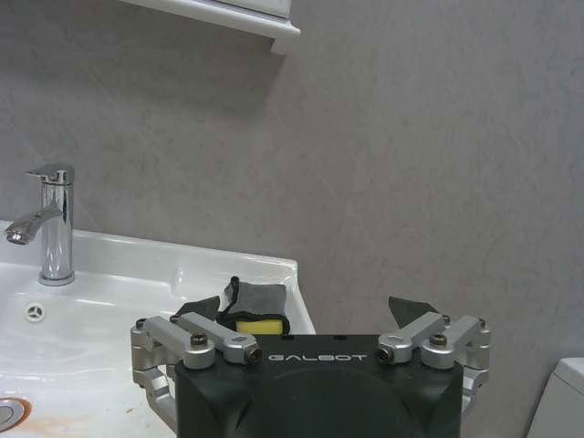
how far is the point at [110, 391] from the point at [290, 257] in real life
~14.6 inches
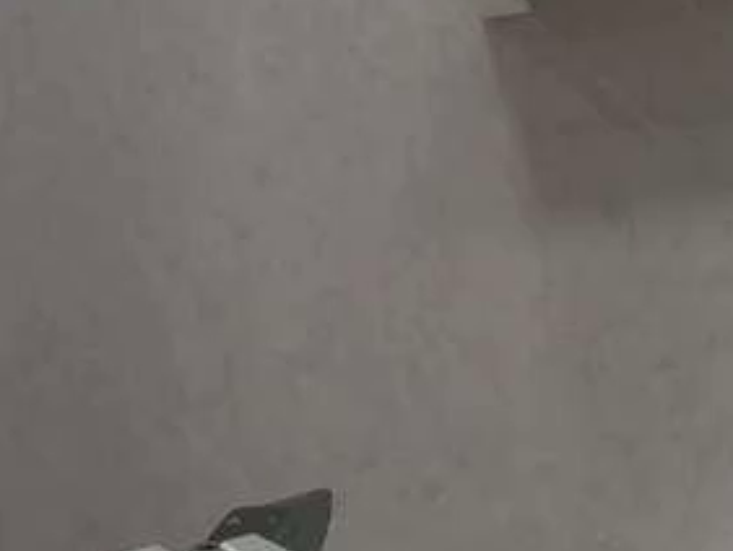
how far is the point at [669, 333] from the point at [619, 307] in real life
~1.3 inches
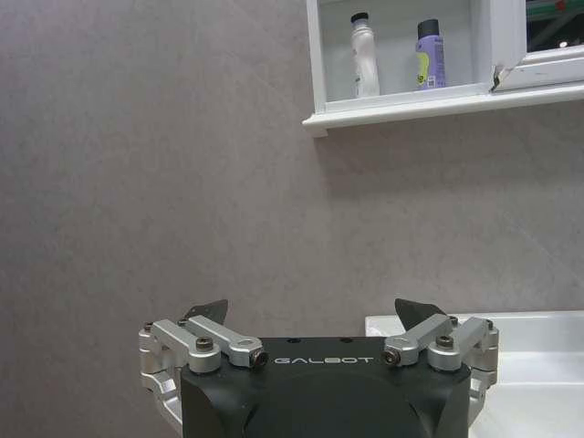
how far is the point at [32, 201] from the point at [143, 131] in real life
~13.2 inches
